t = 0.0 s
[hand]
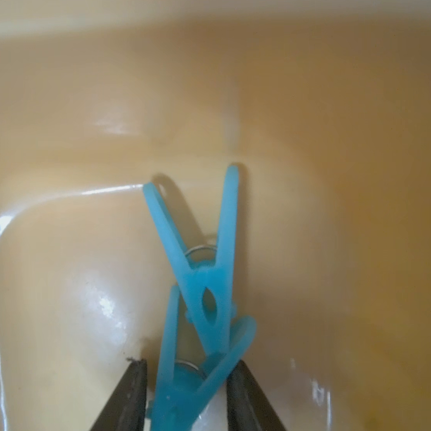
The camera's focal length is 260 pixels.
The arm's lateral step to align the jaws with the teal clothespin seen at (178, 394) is 3 mm left.
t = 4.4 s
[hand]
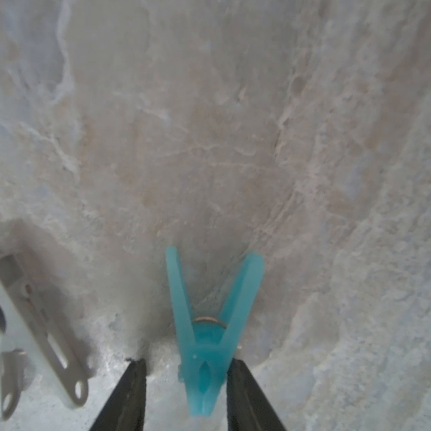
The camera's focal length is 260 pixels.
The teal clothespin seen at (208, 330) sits 88 mm from the camera.
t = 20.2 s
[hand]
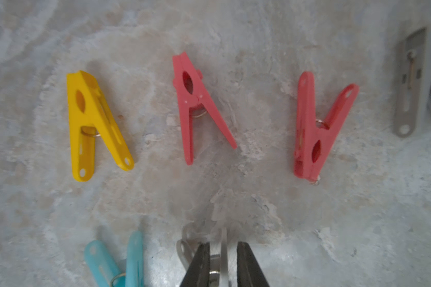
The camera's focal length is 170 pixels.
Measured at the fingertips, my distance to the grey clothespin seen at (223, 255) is 11 mm.
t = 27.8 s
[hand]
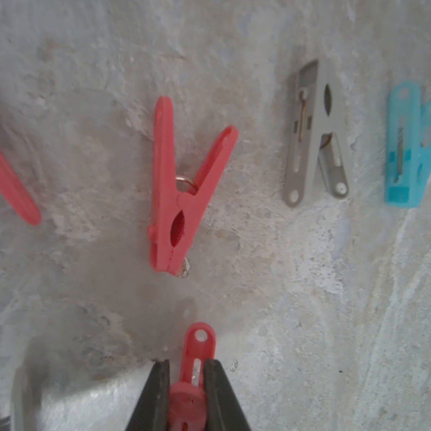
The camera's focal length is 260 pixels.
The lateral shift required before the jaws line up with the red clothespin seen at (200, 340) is 5 mm right.
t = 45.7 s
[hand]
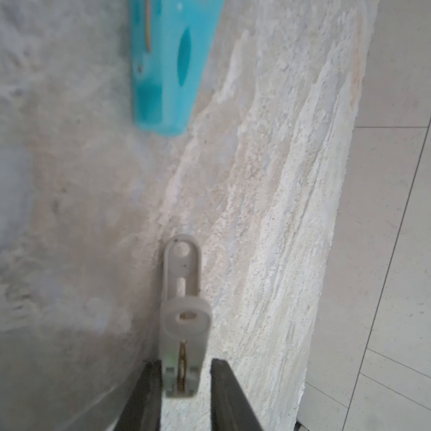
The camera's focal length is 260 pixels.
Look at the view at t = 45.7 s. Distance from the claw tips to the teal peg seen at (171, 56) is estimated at 93 mm.
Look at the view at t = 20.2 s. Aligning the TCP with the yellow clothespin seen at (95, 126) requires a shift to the left.
